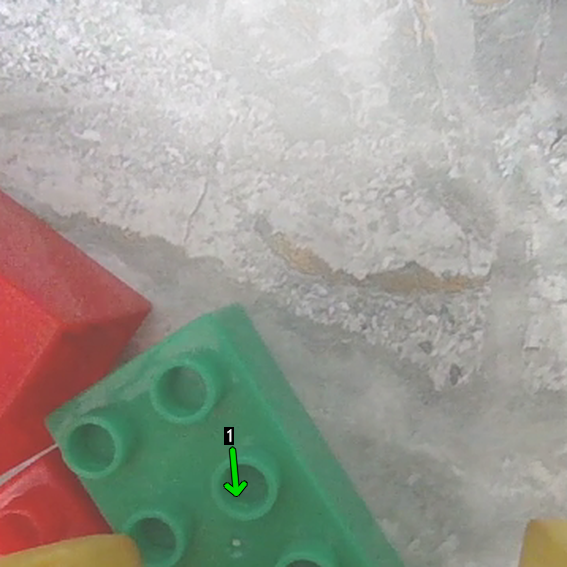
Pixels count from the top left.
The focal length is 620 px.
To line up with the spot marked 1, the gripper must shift left.
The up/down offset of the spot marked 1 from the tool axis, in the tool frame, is 1.1 cm up.
